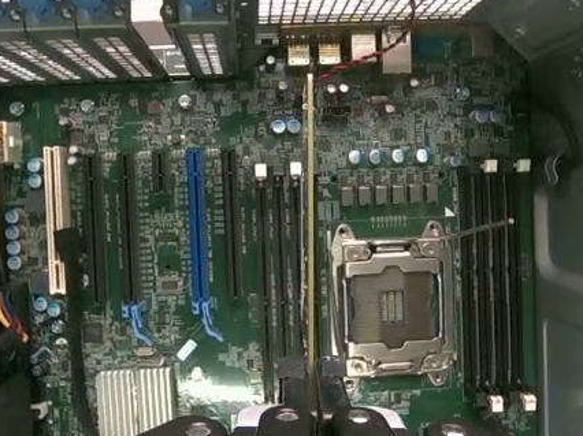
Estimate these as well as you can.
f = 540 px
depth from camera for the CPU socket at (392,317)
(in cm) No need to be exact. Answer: 33 centimetres from the camera.
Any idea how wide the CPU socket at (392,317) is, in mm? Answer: Just about 75 millimetres.
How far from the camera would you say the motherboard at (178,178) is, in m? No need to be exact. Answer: It's 0.33 metres away.
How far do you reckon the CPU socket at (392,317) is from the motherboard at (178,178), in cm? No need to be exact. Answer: Around 16 centimetres.
